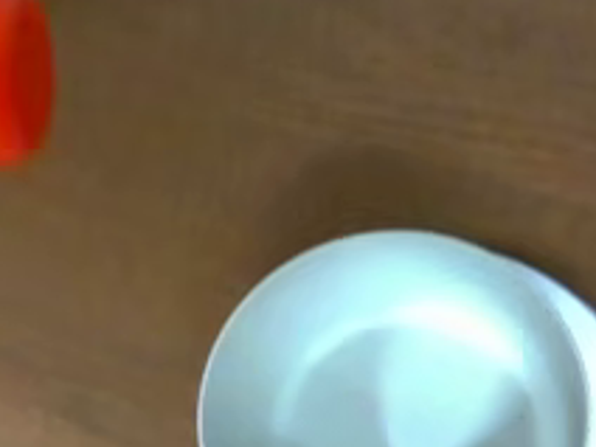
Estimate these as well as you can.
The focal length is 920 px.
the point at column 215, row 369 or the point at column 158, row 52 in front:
The point at column 215, row 369.
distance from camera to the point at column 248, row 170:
454 millimetres.
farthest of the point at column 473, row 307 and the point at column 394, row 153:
The point at column 394, row 153.
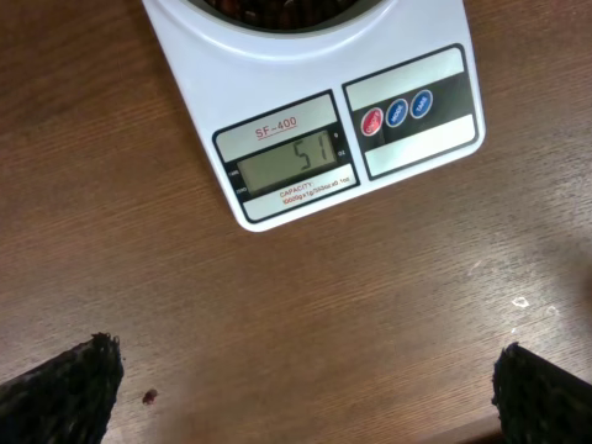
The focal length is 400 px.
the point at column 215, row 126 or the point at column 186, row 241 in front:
The point at column 215, row 126.
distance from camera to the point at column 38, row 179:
237 millimetres.
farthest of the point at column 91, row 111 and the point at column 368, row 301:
The point at column 368, row 301.
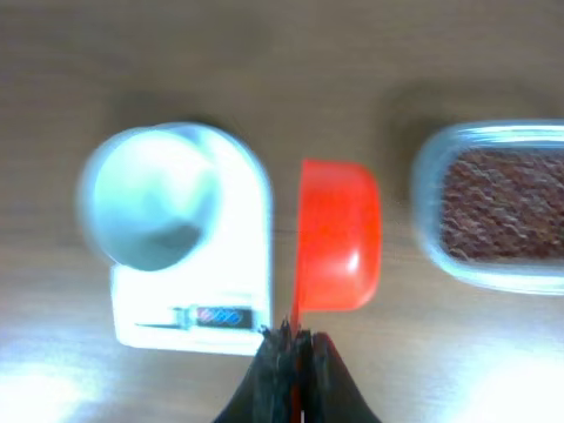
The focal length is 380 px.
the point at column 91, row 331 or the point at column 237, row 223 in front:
The point at column 237, row 223.
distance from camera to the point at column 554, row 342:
329 millimetres.
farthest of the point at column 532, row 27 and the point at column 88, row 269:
The point at column 88, row 269.
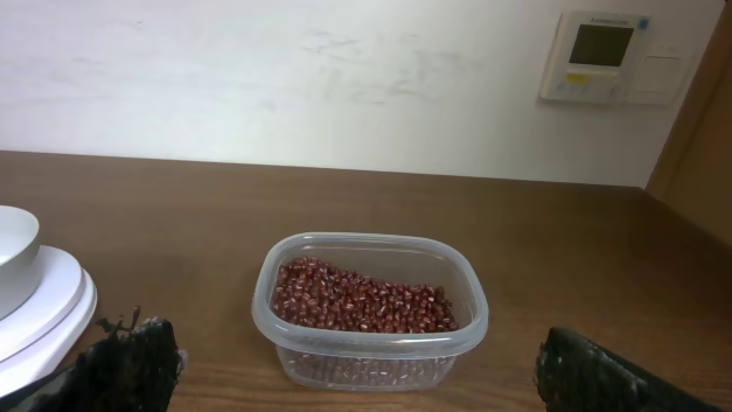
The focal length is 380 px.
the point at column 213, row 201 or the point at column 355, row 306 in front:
The point at column 355, row 306.
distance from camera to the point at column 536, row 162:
649 millimetres.
